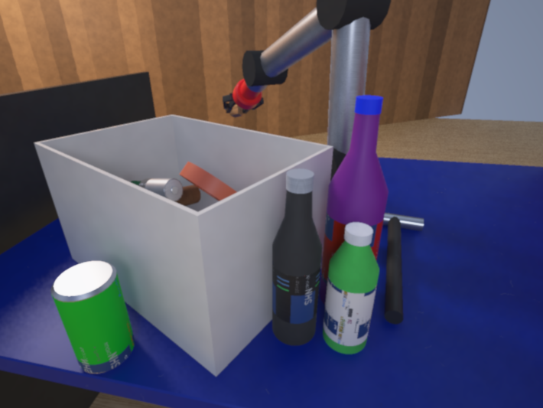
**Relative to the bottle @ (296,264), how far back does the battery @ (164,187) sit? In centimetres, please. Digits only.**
7

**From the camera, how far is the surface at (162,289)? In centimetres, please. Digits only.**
39

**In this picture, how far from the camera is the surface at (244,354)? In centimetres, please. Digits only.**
41

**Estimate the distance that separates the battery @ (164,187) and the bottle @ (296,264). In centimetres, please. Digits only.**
21

